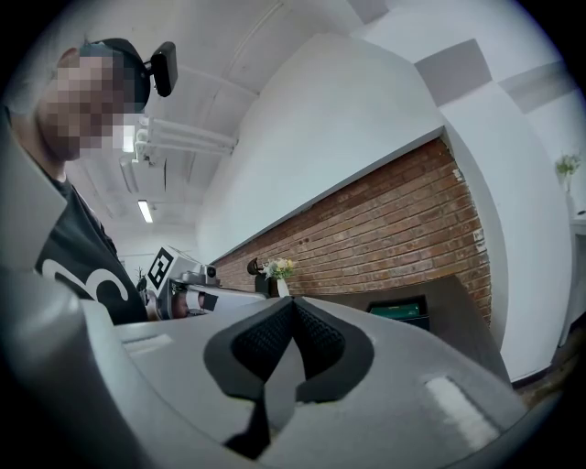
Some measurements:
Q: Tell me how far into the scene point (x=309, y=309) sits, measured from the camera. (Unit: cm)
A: 8.7 centimetres
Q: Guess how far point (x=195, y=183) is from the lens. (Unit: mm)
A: 2544 millimetres
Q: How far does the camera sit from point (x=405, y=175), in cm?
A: 58.6 centimetres
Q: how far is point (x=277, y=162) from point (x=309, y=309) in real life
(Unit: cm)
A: 116.8 centimetres
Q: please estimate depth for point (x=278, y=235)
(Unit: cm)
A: 132.0 centimetres
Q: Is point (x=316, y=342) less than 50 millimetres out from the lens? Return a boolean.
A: false
